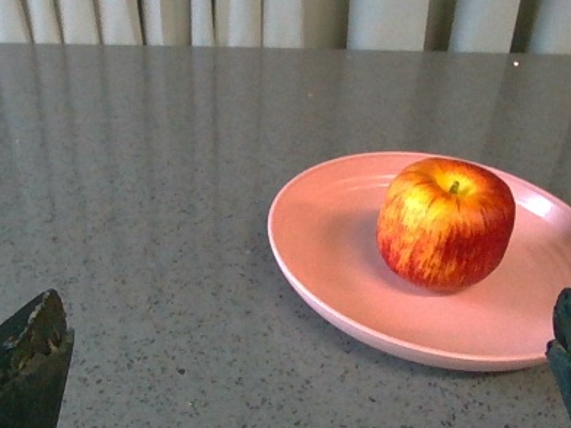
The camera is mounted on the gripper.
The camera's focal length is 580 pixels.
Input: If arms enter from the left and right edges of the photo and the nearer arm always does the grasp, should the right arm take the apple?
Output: yes
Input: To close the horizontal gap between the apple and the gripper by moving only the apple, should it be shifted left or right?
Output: left
